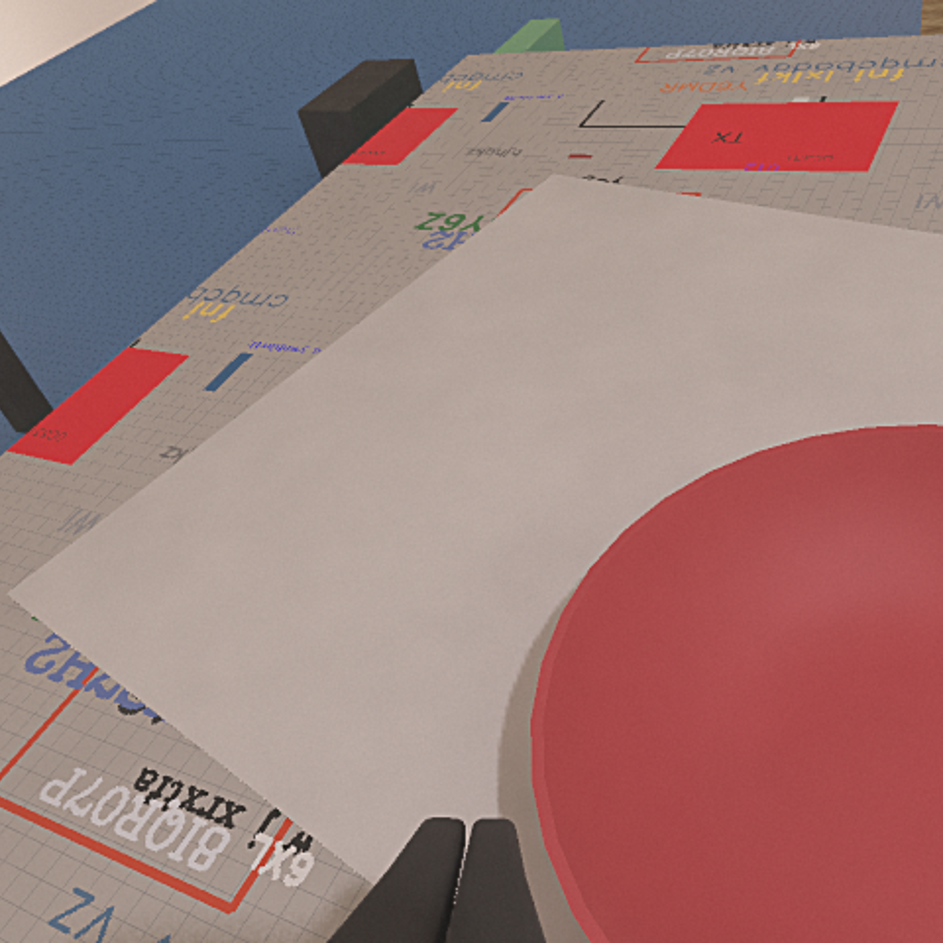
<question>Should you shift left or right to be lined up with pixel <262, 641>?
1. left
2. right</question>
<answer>1</answer>
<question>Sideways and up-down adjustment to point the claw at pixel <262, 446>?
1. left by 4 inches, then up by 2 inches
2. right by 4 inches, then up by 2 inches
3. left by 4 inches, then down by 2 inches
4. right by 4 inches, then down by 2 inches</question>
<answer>1</answer>
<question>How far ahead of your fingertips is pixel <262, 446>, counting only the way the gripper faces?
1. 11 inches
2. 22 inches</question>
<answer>1</answer>
